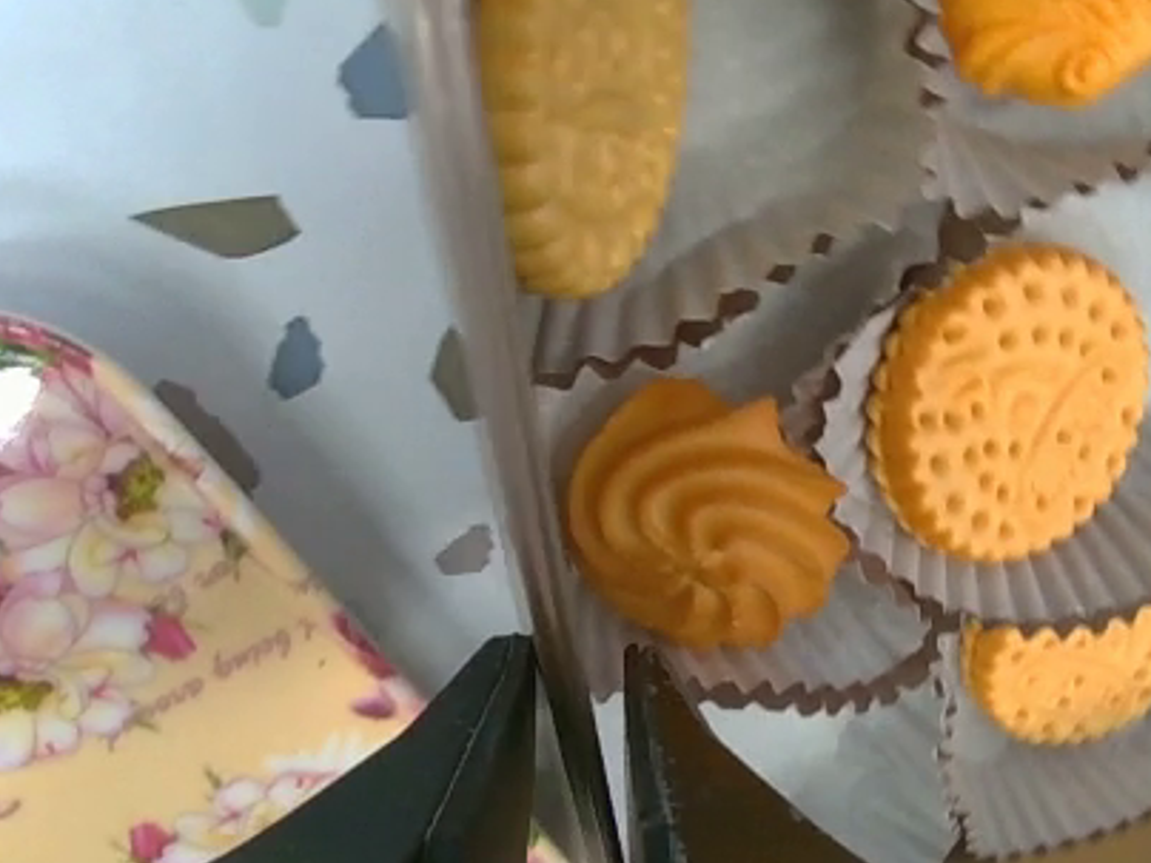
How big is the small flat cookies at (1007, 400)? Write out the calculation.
Actual size ≈ 4.6 cm
Opposite edges: (949, 552), (1066, 249)
Size in the image = √((1066 − 949)² + (552 − 249)²) = 325 px
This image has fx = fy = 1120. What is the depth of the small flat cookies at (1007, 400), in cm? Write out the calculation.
Distance from the camera = focal length × actual size / size in the image = 1120 × 4.6 / 325 = 15.9 cm
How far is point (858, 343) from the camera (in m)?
0.15
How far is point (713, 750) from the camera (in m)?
0.10
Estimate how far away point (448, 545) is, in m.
0.17
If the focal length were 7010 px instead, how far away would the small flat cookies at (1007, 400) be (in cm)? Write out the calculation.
Distance from the camera = focal length × actual size / size in the image = 7010 × 4.6 / 325 = 99.2 cm
